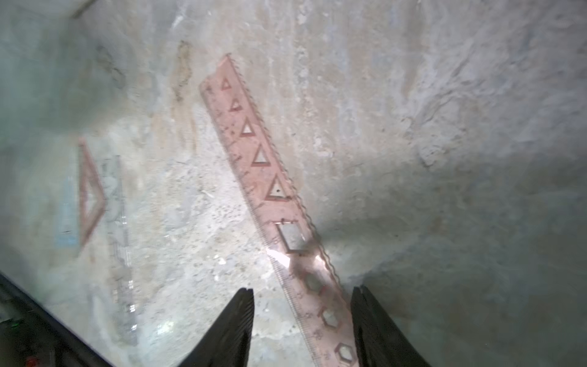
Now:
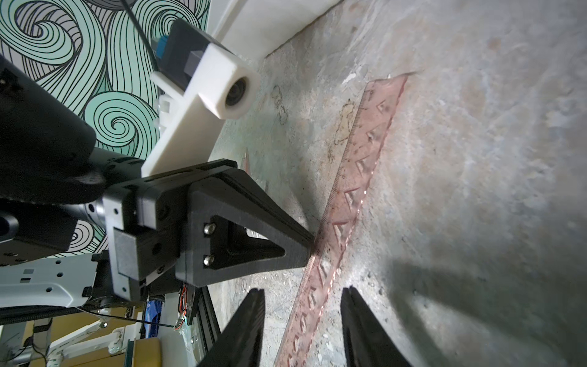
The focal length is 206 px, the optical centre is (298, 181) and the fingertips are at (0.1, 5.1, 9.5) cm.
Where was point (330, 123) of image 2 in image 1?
[170, 68]
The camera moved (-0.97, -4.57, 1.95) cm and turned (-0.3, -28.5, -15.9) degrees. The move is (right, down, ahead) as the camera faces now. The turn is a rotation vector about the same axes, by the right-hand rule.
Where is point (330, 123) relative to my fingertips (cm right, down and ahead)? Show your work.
Same point in image 1: (170, 68)
Lens distortion: small
With the camera's turn undone = (170, 68) rotated by (0.3, 28.5, 15.9) degrees = (315, 66)
Parallax in y = 66 - 123 = -57 px
Pixels from centre = 66 - 181 = -115 px
Depth = (focal length × move down - pixels from centre × move ahead) / parallax = (206 × (-4.57) - (-115) × 1.95) / (-57) = (-941.42 - (-224.25)) / (-57) = -717.17 / (-57) = 12.6 cm
Right of the camera ≈ 1.9 cm
Down from the camera ≈ -3.3 cm
From the fingertips = (right, down, depth) - fingertips = (1.9, -3.3, 12.6) - (0.1, 5.1, 9.5) = (1.8, -8.4, 3.1) cm
Would the fingertips close on that exact spot? no
